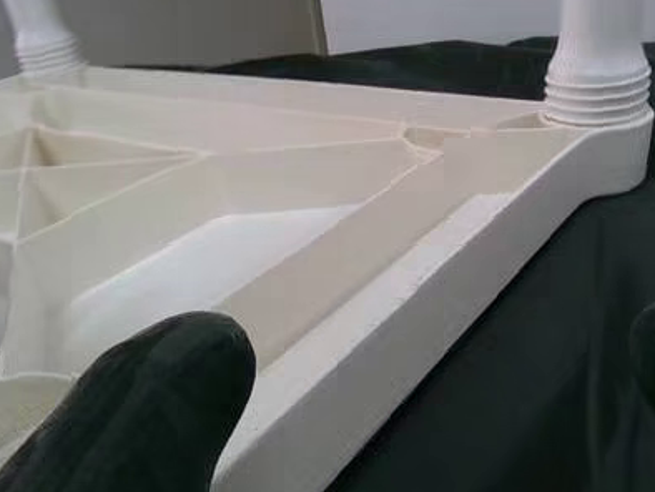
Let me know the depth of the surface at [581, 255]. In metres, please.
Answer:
0.265 m
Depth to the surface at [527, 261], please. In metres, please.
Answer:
0.260 m
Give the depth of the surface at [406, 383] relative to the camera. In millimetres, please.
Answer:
188 mm
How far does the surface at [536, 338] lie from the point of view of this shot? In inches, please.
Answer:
8.5 in
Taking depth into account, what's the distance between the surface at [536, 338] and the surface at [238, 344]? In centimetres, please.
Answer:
14.7 cm
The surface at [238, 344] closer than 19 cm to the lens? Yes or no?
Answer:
Yes
